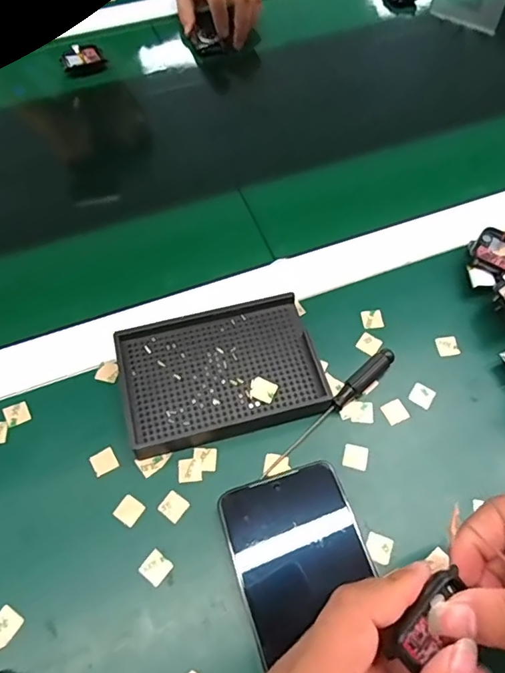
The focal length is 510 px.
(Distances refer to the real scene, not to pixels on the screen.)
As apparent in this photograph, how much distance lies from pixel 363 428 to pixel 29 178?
0.893m

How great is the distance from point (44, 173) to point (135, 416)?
827 millimetres

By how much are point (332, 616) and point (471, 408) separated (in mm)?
209

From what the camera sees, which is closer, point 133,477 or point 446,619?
point 446,619

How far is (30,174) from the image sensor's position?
0.991 metres

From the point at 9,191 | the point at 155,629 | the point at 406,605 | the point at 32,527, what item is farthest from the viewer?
the point at 9,191

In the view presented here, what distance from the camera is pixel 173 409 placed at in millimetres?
349

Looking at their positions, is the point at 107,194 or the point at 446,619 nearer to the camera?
the point at 446,619

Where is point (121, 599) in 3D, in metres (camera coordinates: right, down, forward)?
(-0.077, 0.156, 0.303)

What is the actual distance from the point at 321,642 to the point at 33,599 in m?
0.192

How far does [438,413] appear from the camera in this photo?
0.363 m

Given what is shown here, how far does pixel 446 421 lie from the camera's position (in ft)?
1.180

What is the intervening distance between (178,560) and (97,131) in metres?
0.903

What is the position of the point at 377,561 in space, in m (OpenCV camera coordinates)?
(0.076, 0.138, 0.314)

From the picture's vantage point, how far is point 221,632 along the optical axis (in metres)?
0.296

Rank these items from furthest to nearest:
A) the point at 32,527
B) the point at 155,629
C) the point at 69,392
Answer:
the point at 69,392 → the point at 32,527 → the point at 155,629

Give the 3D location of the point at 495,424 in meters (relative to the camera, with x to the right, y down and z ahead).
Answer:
(0.171, 0.062, 0.359)

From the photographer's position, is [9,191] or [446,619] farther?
[9,191]

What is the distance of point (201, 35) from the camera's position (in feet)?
1.946

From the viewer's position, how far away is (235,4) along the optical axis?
0.571 meters

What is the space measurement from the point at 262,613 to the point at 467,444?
0.175m

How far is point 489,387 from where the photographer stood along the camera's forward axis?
1.223 feet

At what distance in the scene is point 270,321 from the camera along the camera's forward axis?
384 mm
